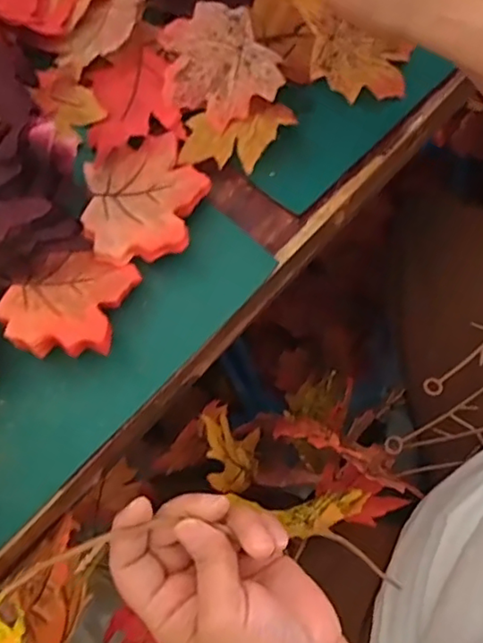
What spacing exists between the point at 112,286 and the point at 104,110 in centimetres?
13.5

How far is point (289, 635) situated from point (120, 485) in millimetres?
353

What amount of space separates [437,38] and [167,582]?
12.77 inches

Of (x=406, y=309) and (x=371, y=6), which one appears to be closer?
(x=371, y=6)

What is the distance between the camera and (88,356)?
15.21 inches

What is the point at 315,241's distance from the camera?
410 mm

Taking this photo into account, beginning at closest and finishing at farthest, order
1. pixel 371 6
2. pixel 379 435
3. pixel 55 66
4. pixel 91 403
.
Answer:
1. pixel 371 6
2. pixel 91 403
3. pixel 55 66
4. pixel 379 435

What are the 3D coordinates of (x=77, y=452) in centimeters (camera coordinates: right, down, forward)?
(-9.9, 8.2, 37.1)

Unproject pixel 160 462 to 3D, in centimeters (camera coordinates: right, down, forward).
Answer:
(-8.0, 14.3, 59.9)

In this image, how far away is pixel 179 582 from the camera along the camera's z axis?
0.30m

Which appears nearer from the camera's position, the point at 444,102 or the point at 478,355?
the point at 444,102

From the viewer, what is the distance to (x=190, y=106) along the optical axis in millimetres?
428

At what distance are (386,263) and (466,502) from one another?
0.55 metres

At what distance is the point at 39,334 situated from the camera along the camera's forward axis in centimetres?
36.9

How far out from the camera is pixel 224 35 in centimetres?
42.7

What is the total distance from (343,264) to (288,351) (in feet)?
0.55

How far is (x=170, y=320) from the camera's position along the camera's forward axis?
401 millimetres

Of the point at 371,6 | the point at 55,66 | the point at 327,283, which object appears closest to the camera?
the point at 371,6

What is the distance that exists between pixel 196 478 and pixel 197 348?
0.935 feet

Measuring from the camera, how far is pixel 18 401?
1.248 ft

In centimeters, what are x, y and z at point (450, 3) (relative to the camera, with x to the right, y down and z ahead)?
(11.1, -16.7, 32.2)

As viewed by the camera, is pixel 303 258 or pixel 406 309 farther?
pixel 406 309

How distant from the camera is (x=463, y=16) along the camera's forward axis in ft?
1.06
